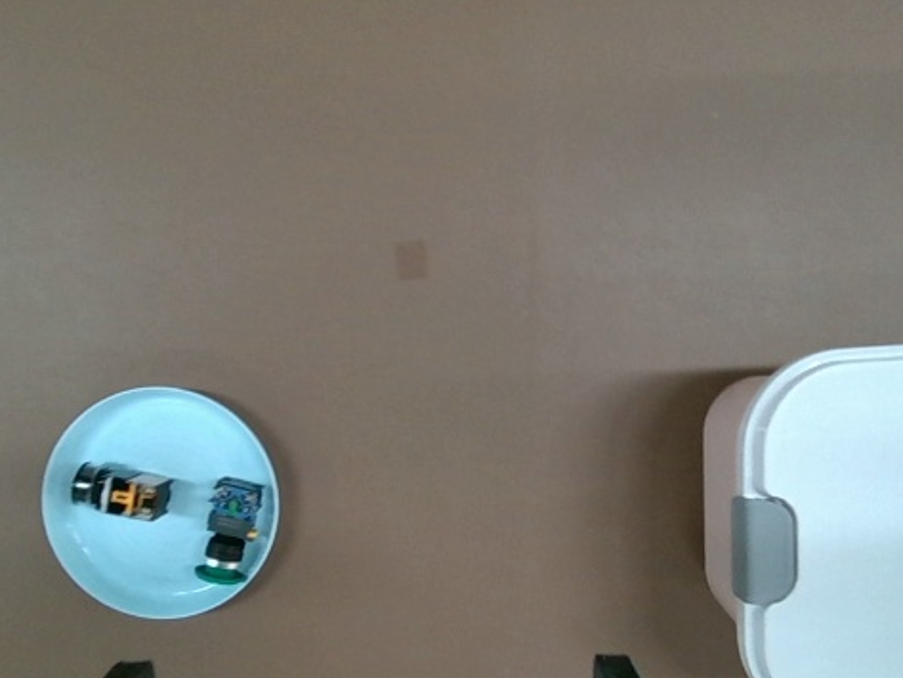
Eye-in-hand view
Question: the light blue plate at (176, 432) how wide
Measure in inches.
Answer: 7.3 in

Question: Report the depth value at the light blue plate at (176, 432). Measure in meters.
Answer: 0.593 m

